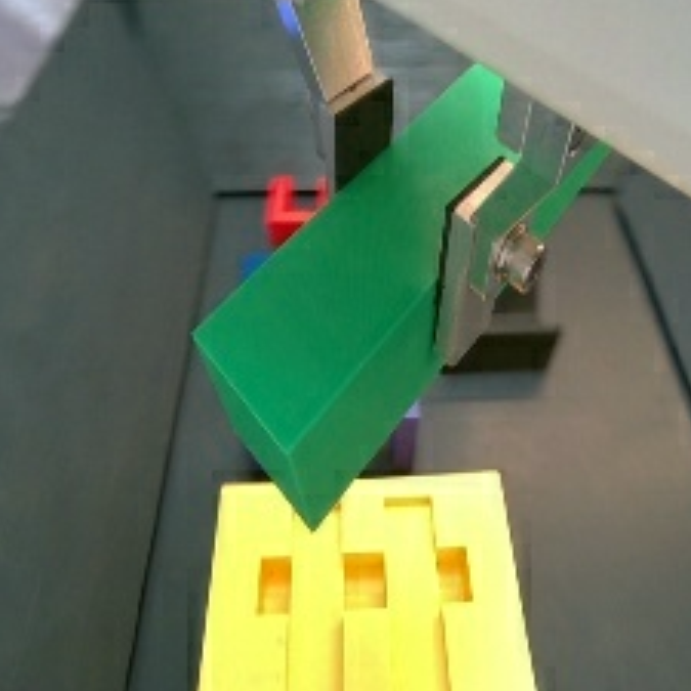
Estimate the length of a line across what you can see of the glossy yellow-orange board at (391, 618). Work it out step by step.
Actual size ≈ 22.6 cm
Edge pixels: (207, 618), (520, 618)
Size in pixels = 520 - 207 = 313 px
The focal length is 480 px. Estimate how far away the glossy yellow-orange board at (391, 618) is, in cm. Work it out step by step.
Depth = focal length · actual size / size in pixels = 480 · 22.6 / 313 = 34.7 cm
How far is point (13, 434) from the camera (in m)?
0.357
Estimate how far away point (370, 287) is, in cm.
13.4
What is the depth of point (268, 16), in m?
0.615
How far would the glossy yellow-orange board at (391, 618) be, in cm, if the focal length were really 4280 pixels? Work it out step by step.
Depth = focal length · actual size / size in pixels = 4280 · 22.6 / 313 = 309.0 cm
